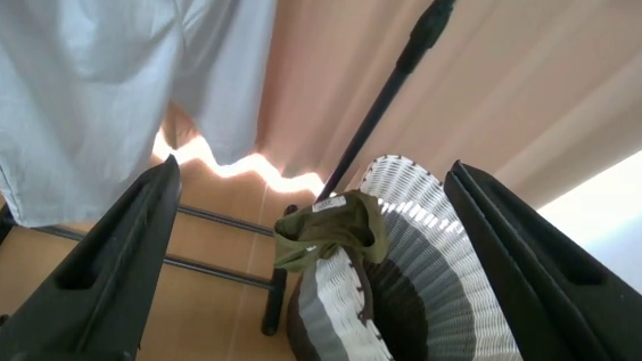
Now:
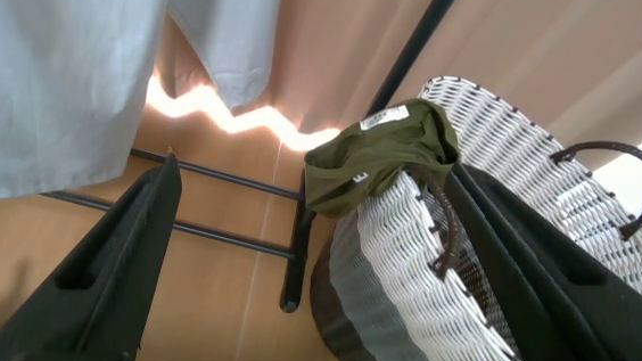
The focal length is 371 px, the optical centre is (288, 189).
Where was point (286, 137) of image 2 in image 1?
[271, 181]
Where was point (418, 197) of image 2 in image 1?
[350, 265]
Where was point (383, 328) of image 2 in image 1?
[334, 353]
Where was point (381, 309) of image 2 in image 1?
[332, 339]
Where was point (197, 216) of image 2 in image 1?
[193, 254]
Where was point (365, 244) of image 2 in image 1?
[320, 291]
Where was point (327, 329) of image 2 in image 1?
[298, 350]
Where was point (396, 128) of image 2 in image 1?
[337, 212]
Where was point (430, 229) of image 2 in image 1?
[358, 288]
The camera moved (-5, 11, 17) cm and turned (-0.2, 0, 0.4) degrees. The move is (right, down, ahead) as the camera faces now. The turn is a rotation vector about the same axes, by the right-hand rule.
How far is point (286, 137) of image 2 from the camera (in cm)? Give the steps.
Match in image 1: (271, 181)
Lens distortion: small
Without the rotation = (271, 181) rotated by (0.2, 0, -0.4) degrees = (271, 180)
Parallax in y = 180 - 137 = 43 px
Pixels from centre = 180 - 189 = -9 px
Depth = (focal length * move down - pixels from centre * move ahead) / parallax = (371 * 11 - (-9) * 17) / 43 = (4081 - (-153)) / 43 = 4234 / 43 = 98.5 cm
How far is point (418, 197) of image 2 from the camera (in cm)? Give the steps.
Match in image 1: (350, 265)
Lens distortion: small
Without the rotation = (350, 265) rotated by (0.2, 0, -0.4) degrees = (350, 263)
Parallax in x = 350 - 418 = -68 px
Pixels from centre = 350 - 288 = 62 px
Depth = (focal length * move right - pixels from centre * move ahead) / parallax = (371 * (-5) - 62 * 17) / (-68) = (-1855 - 1054) / (-68) = -2909 / (-68) = 42.8 cm
